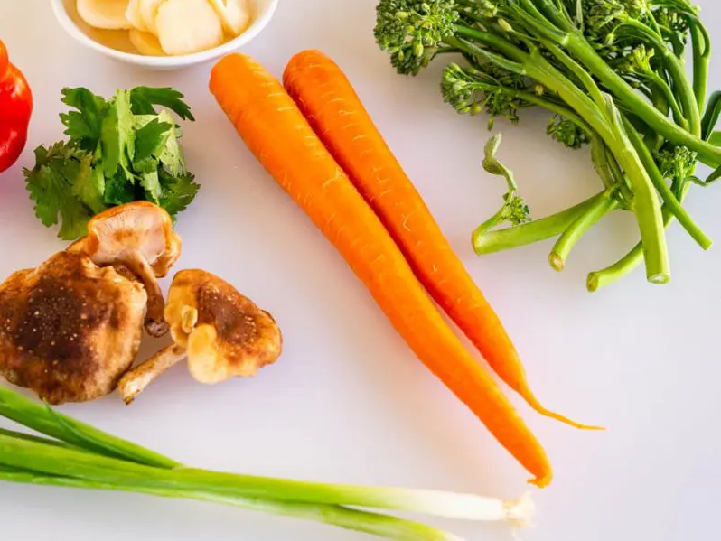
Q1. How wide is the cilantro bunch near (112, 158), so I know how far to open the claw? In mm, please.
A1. roughly 67 millimetres

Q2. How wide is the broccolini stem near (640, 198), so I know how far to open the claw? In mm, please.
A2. roughly 10 millimetres

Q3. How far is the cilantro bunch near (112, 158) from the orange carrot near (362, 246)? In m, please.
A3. roughly 0.109 metres

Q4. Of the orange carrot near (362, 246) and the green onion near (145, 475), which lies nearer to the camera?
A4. the green onion

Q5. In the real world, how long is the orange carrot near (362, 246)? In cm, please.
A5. roughly 22.3 centimetres

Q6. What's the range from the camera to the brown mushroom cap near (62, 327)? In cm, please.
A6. roughly 51.9 centimetres

